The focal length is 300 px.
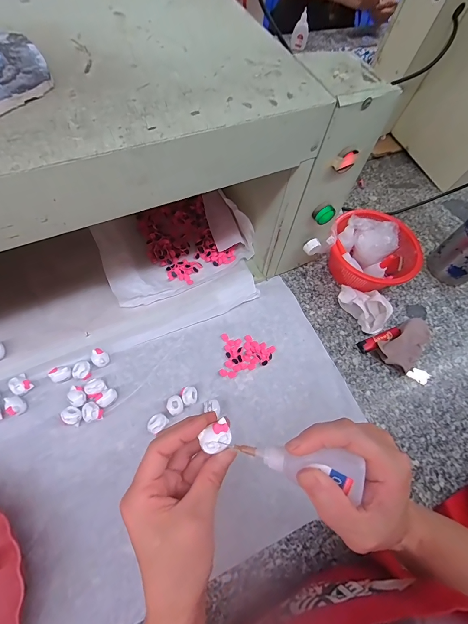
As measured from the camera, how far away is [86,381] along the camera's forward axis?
41.1 cm

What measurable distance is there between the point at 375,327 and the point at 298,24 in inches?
37.46

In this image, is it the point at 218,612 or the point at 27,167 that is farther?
the point at 218,612

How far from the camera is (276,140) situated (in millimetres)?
277

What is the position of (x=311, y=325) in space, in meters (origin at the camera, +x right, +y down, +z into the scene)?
(0.126, 0.022, 0.488)

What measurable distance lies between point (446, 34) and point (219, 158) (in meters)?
0.590

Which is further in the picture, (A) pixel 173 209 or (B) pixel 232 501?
(A) pixel 173 209

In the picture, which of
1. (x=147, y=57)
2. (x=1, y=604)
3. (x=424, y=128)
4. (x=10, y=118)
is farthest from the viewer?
(x=424, y=128)

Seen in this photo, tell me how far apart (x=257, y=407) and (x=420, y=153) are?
2.244 feet

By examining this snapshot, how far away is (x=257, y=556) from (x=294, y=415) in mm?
167

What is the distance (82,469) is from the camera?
0.369 m

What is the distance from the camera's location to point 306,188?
35.9 centimetres

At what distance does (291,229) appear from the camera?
0.420 m

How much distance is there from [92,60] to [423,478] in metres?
0.591

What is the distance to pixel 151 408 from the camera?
40.8 cm

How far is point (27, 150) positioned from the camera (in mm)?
205

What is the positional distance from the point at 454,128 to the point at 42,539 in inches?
36.97

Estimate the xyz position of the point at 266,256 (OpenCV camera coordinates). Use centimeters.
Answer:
(5.2, -8.7, 47.5)

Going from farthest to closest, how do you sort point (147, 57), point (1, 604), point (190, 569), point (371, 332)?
point (371, 332), point (1, 604), point (147, 57), point (190, 569)

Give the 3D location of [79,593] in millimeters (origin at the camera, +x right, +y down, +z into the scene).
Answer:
(-163, 296, 317)

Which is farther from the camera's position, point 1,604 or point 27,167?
point 1,604

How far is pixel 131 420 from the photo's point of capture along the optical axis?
0.398 metres

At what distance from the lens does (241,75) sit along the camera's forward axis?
27.0cm
